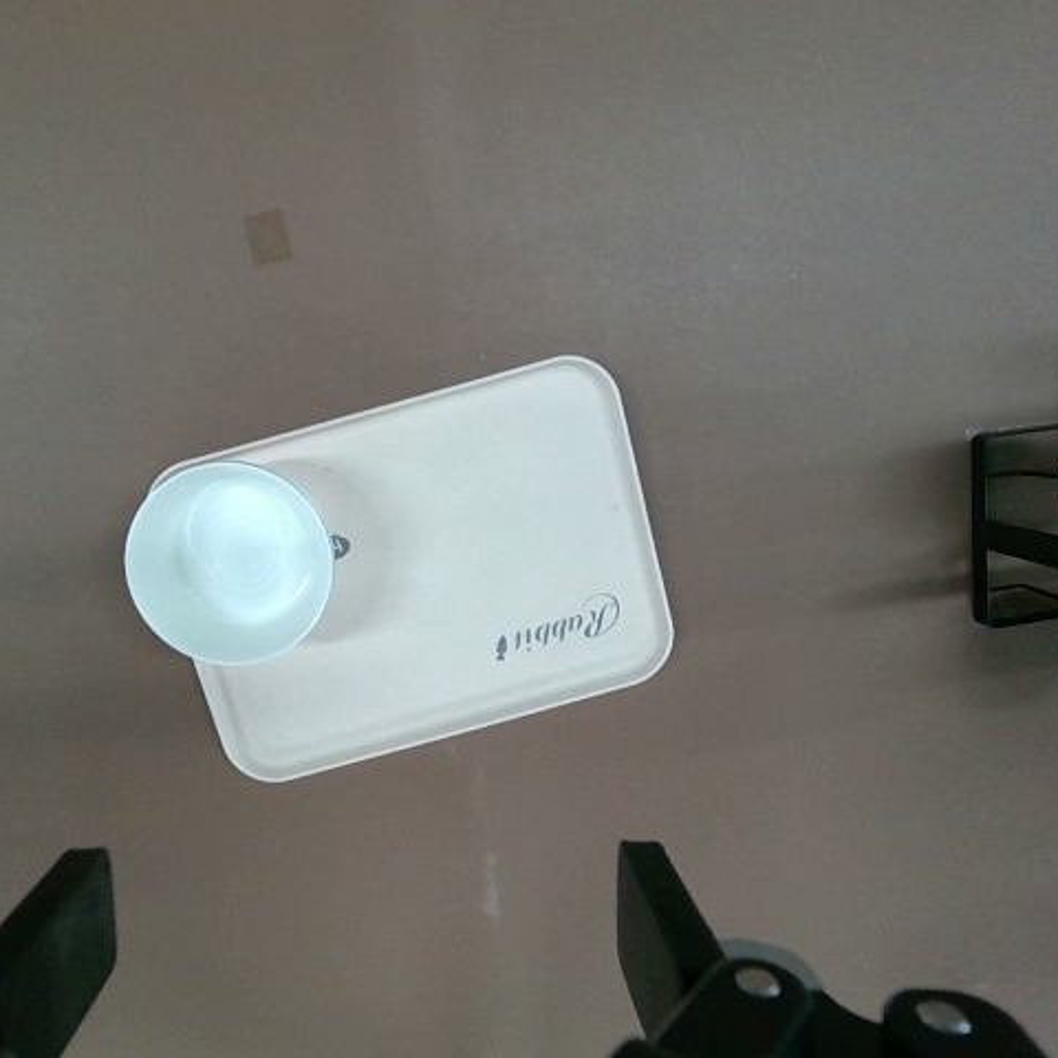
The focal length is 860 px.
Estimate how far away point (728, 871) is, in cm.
60.2
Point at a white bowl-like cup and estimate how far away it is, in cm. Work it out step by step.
Pixel: (230, 560)
Endpoints: (135, 517), (322, 610)
Apparent size = √((322 - 135)² + (610 - 517)²) = 209 px
Physical size ≈ 12.1 cm
Depth = focal length × physical size / apparent size = 860 × 12.1 / 209 = 49.8 cm
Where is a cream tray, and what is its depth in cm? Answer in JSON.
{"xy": [560, 543], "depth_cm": 55.4}
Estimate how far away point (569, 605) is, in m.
0.561
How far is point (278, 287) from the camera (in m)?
0.521
